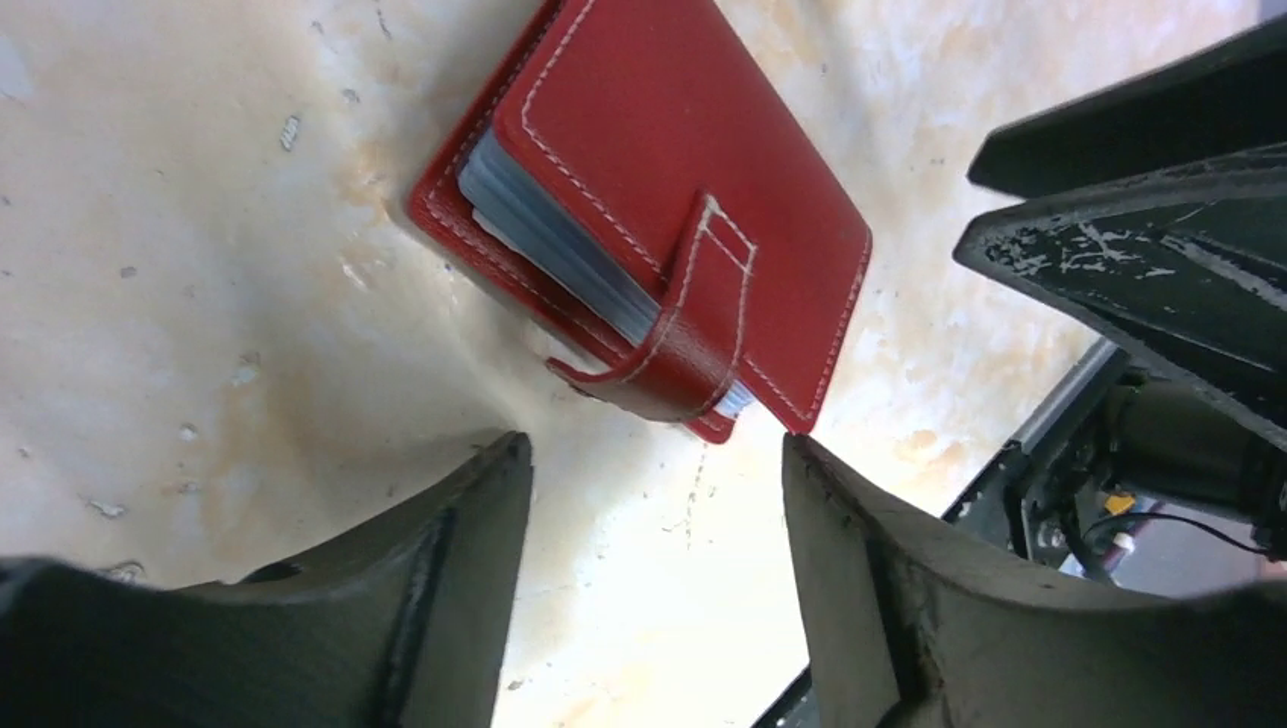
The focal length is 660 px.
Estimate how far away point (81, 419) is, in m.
0.11
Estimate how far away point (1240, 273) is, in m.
0.12
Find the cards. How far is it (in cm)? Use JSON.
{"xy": [554, 252], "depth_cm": 13.1}
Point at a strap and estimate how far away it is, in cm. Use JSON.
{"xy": [691, 326], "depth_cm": 12.3}
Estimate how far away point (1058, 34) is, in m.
0.26
